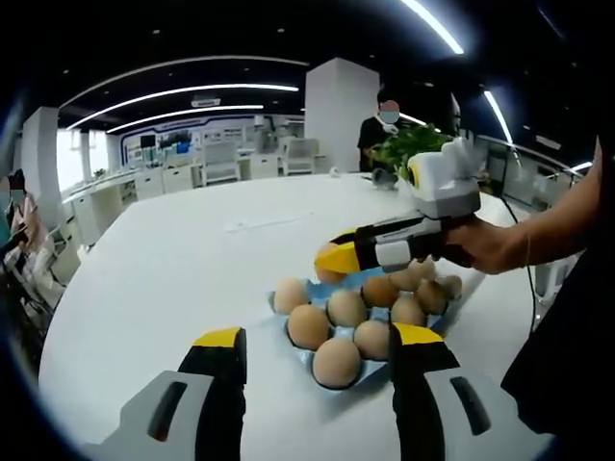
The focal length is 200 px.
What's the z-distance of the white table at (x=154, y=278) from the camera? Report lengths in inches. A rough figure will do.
Approx. 11 inches
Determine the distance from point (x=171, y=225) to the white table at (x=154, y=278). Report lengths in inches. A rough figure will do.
Approx. 10 inches
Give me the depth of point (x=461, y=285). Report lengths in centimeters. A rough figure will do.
Approx. 22 centimeters
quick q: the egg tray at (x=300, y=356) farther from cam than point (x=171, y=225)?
No
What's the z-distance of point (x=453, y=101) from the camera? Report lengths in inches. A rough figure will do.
Approx. 54 inches
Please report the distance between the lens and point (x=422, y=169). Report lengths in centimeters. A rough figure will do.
Approx. 17 centimeters
